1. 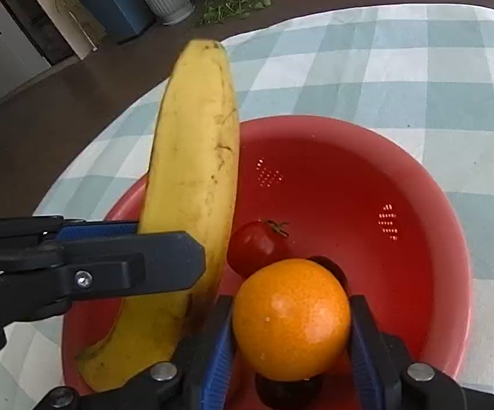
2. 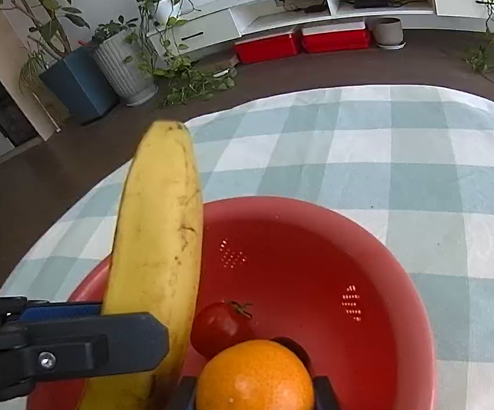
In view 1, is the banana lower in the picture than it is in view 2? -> no
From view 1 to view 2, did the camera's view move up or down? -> up
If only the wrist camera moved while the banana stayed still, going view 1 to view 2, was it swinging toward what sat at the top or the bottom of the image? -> the top
